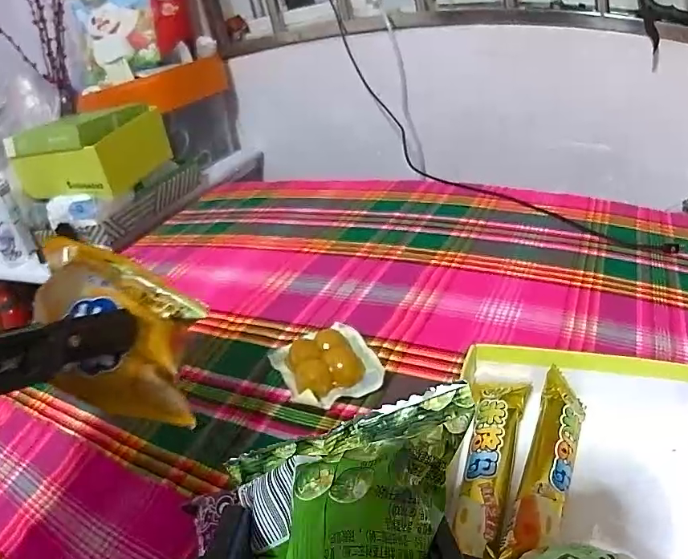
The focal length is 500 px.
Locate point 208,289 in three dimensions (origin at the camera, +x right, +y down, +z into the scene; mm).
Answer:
(-132, 7, 470)

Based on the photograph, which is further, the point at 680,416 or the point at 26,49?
the point at 26,49

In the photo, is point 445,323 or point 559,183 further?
point 559,183

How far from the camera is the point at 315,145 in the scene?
0.932 m

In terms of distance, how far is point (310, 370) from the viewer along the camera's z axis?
0.315 m

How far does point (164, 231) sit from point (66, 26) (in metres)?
0.695

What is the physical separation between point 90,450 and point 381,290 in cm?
26.4

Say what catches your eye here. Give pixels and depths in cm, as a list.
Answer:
- green snack bag (364, 526): 8.4 cm

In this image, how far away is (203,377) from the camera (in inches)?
13.96

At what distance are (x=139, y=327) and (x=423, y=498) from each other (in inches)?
6.73

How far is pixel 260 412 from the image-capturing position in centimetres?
31.1

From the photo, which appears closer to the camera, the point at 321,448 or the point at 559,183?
the point at 321,448

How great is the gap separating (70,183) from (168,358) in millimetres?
627

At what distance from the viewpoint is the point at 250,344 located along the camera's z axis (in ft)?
1.245

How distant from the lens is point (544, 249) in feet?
1.442

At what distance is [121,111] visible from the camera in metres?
0.687

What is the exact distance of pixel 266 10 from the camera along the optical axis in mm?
869

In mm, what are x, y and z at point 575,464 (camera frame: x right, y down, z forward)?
(126, 93, 230)
